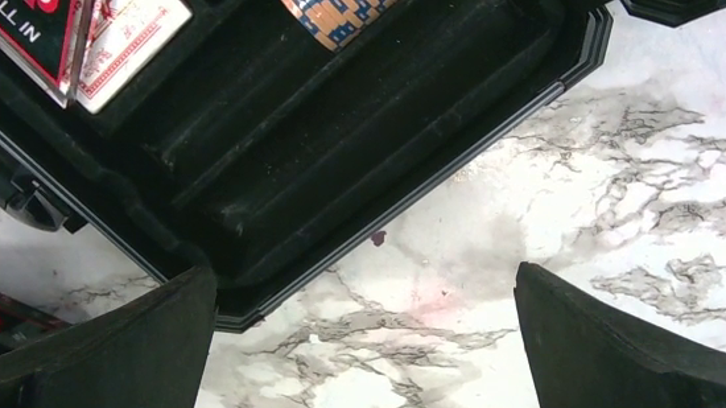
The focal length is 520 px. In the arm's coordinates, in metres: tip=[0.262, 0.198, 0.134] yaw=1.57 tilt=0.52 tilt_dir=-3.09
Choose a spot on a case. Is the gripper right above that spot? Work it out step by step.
Case: at (355, 128)
Where the gripper would land: (378, 189)
Error right in the image ≈ -0.012 m
Error up in the image ≈ 0.022 m
Image right, in the arm's axes = (cos(yaw), sin(yaw)) = (cos(1.57), sin(1.57)) = (0.001, 1.000)
Image up, in the arm's axes = (-sin(yaw), cos(yaw)) = (-1.000, 0.001)
Move = error right × image right + error up × image up = -0.012 × (0.001, 1.000) + 0.022 × (-1.000, 0.001) = (-0.022, -0.012) m
Goal = tip + move = (0.262, 0.198) + (-0.022, -0.012) = (0.240, 0.186) m
Distance to move = √((-0.022)² + (-0.012)²) = 0.025 m
Lined up (within 0.02 m)? 0.025 ≥ 0.02, so no
